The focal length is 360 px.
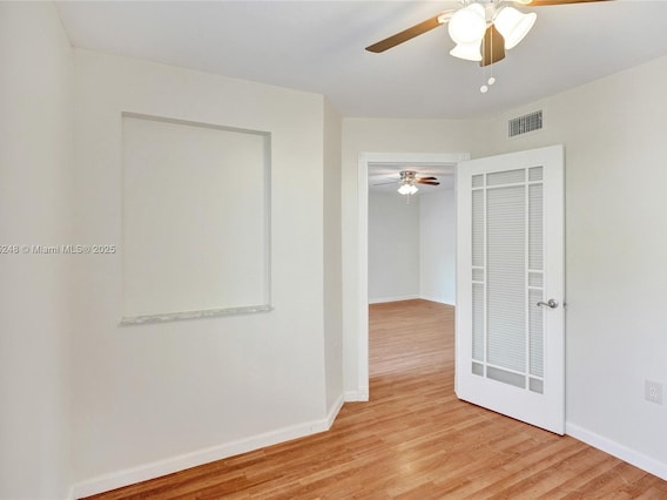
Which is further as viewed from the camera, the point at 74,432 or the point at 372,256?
the point at 372,256

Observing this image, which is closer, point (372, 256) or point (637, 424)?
point (637, 424)

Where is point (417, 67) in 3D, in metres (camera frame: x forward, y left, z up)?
(2.32, -0.54, 1.18)

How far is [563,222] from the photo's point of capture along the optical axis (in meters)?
2.70

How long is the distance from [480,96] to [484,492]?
272 centimetres

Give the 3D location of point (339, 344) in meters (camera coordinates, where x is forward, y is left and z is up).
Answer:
(3.22, -0.06, -0.84)

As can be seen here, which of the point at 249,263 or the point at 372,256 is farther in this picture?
the point at 372,256

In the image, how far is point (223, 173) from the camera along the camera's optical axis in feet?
8.39

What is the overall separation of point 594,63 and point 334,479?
310 centimetres

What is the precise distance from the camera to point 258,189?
2.67m

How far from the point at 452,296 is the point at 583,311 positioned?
558 centimetres

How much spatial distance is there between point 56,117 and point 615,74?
337 centimetres

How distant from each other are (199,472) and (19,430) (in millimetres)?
1322

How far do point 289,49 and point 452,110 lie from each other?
1.65 m

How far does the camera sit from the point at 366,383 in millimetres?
3365

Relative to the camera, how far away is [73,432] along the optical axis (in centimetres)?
208

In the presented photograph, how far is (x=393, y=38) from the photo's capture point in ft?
4.97

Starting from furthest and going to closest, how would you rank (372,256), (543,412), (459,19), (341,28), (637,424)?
1. (372,256)
2. (543,412)
3. (637,424)
4. (341,28)
5. (459,19)

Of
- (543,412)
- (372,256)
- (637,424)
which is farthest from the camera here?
(372,256)

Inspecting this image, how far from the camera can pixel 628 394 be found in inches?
93.9

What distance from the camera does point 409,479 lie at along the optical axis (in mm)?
2210

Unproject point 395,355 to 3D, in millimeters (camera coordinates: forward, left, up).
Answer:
(4684, -806, -1370)

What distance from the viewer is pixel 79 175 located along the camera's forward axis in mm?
2082
